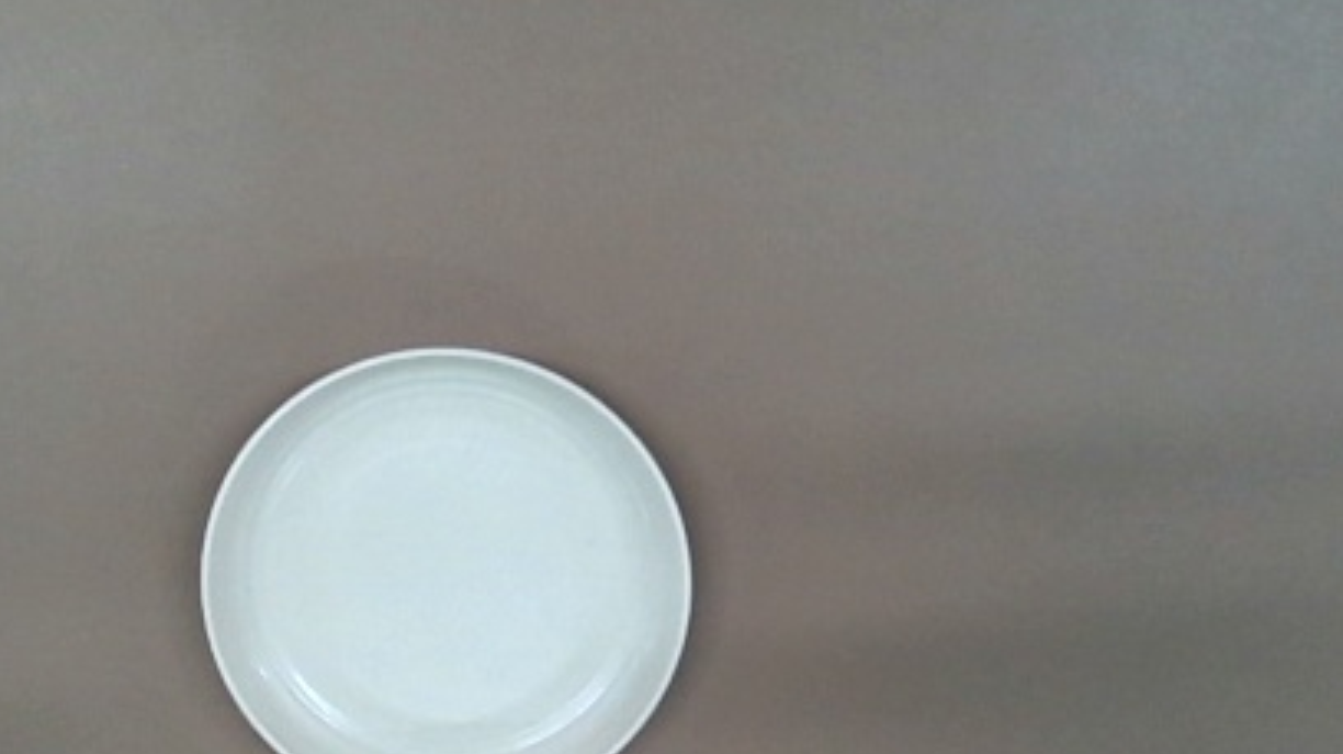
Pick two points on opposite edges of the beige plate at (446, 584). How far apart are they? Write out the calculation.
True span ≈ 20.1 cm
Edge pixels: (199, 584), (692, 584)
Span in pixels = 692 − 199 = 493 px
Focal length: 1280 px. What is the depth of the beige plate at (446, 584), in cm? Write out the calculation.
Distance = focal length × true span ÷ span in pixels = 1280 × 20.1 ÷ 493 = 52.2 cm
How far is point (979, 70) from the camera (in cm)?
48.7
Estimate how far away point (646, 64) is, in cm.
48.7
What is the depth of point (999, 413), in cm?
52.0
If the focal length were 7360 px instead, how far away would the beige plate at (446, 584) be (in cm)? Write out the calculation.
Distance = focal length × true span ÷ span in pixels = 7360 × 20.1 ÷ 493 = 300.1 cm
